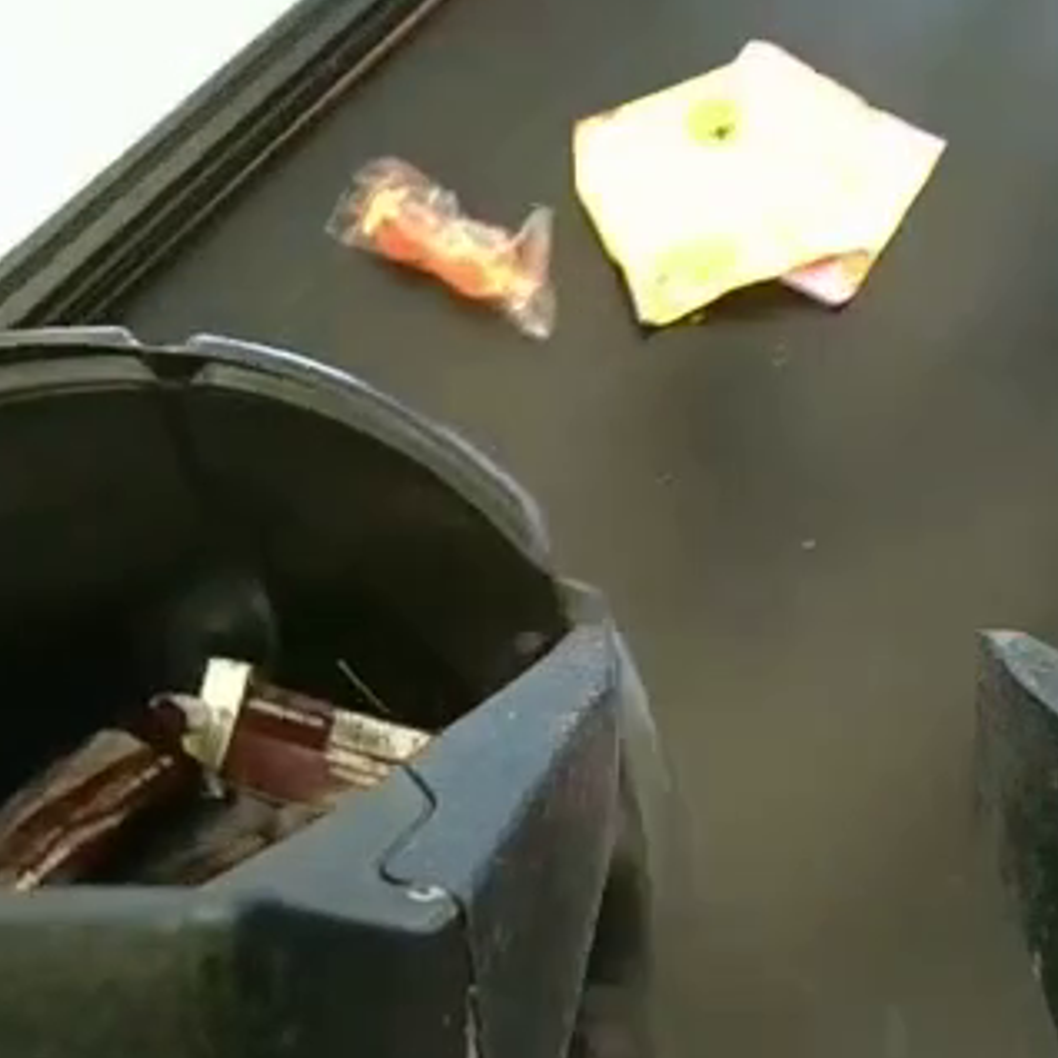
I'm wondering how far the small orange candy at <450, 231> is from the yellow candy at <756, 181>.
A. 99 mm B. 58 mm
A
Ignore everything else; how wide is the yellow candy at <756, 181>?
A. 168 mm B. 87 mm
B
Say the depth of the yellow candy at <756, 181>.
A. 76 mm B. 349 mm C. 163 mm D. 35 mm
B
